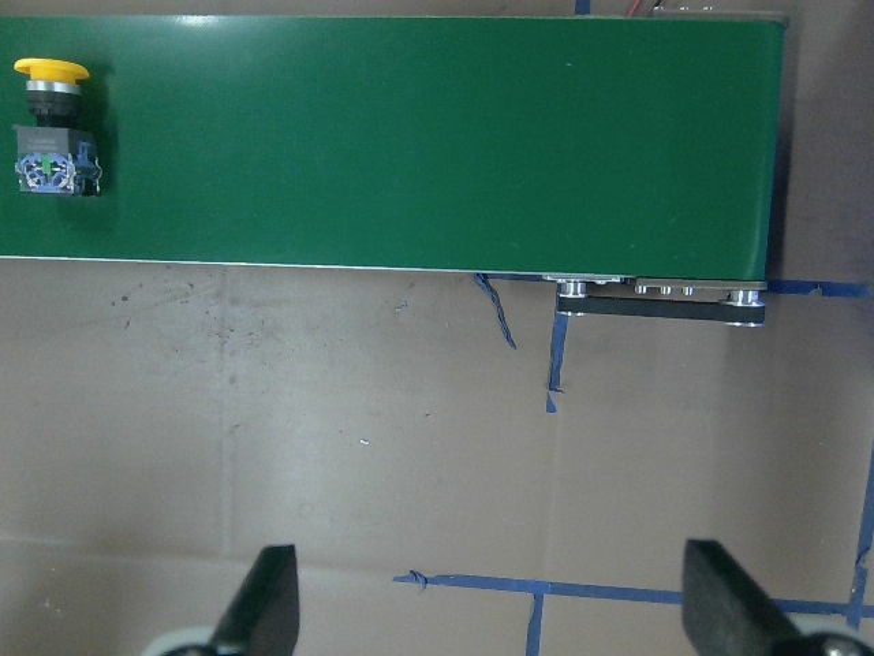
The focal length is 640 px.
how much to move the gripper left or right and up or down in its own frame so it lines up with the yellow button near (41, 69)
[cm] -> left: 25.3 cm, up: 18.8 cm
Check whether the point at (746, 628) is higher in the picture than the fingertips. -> no
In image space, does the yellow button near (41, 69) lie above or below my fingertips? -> above
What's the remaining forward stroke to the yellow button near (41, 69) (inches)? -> approximately 9.5 in
